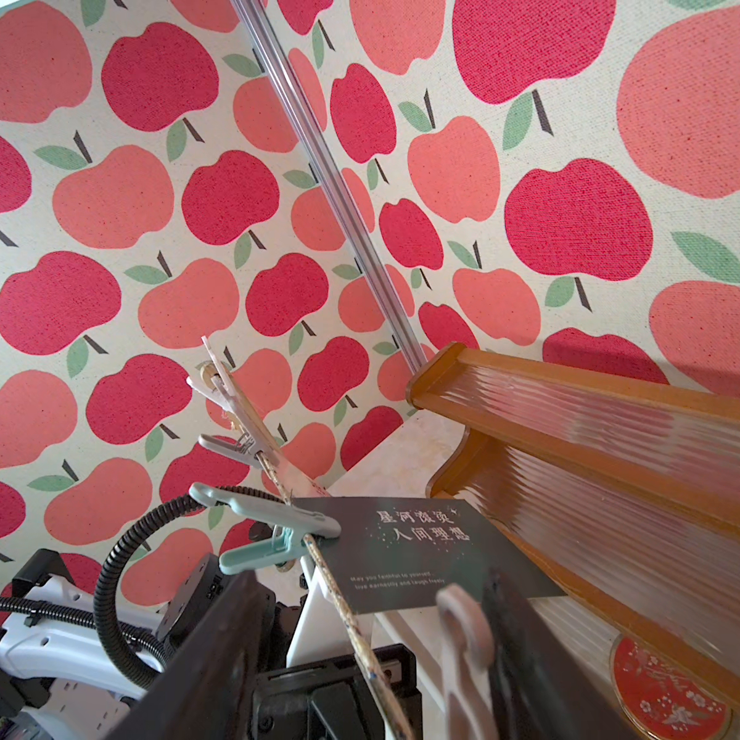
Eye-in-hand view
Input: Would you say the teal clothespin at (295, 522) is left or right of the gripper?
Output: left
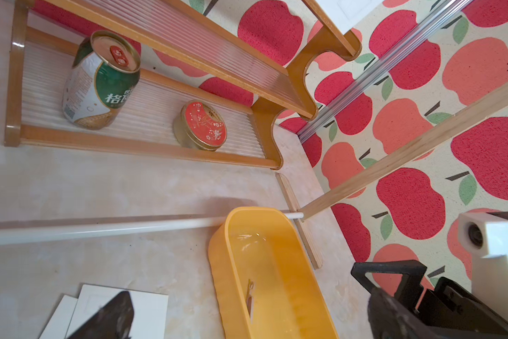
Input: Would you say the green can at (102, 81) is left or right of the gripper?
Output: left
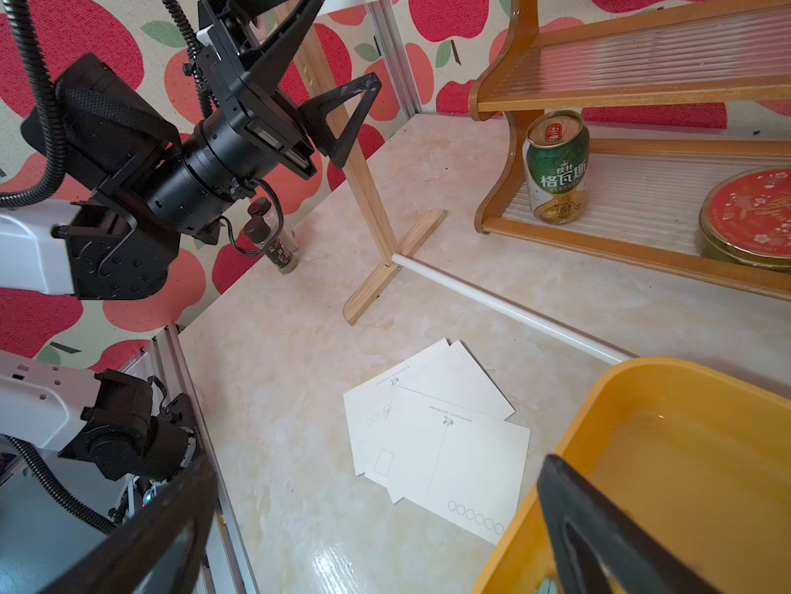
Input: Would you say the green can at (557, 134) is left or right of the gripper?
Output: right
